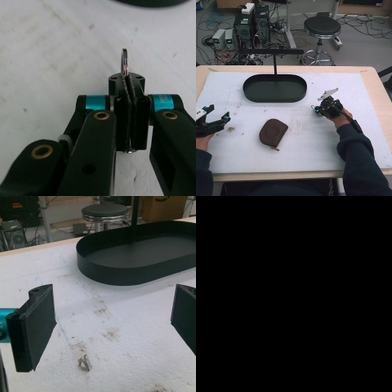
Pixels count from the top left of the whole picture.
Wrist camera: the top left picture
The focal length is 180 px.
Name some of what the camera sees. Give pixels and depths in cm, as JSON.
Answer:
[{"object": "coin", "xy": [125, 62], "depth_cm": 10.5}]

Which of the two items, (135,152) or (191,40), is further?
(191,40)

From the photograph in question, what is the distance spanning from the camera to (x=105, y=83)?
127 millimetres

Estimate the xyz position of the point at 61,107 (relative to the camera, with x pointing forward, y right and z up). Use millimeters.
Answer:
(119, -24, -6)

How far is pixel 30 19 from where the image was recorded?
141 millimetres

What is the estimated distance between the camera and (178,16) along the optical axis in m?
0.152

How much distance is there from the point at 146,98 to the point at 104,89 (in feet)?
0.148

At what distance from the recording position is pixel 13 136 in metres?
0.112

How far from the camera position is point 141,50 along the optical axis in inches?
5.43

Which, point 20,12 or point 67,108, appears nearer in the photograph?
point 67,108

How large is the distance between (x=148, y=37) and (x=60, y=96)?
0.278 feet

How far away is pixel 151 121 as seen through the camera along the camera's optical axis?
0.088 m

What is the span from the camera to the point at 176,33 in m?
0.146

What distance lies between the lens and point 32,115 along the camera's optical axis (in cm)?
11.7

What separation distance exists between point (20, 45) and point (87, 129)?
9.8cm

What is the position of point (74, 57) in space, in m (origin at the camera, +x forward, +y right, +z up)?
(0.132, -0.017, 0.030)

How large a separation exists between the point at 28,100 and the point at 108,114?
2.63 inches
